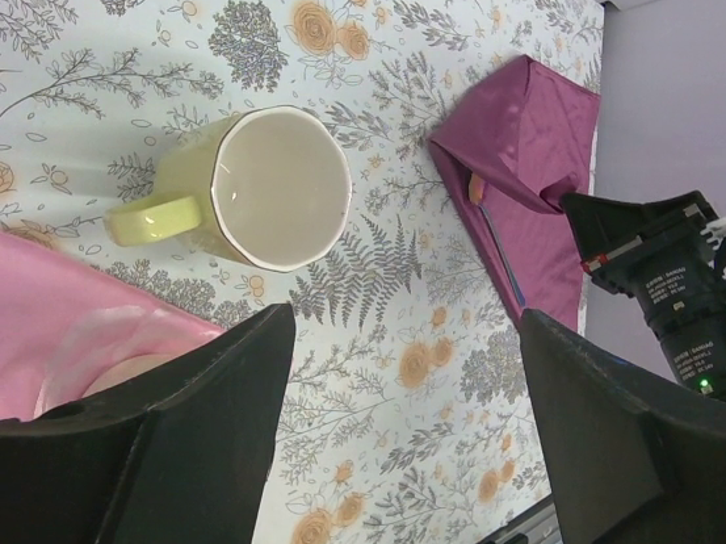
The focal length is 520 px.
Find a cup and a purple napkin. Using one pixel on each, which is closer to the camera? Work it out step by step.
Cup: pixel (255, 191), depth ≈ 33.6 cm
Purple napkin: pixel (520, 132), depth ≈ 60.8 cm
Compare the depths: 33.6 < 60.8
Closer to the camera: cup
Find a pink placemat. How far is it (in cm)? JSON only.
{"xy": [74, 322], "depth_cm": 28.2}
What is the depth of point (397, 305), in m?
0.483
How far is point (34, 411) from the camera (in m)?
0.277
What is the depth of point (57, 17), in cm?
27.9
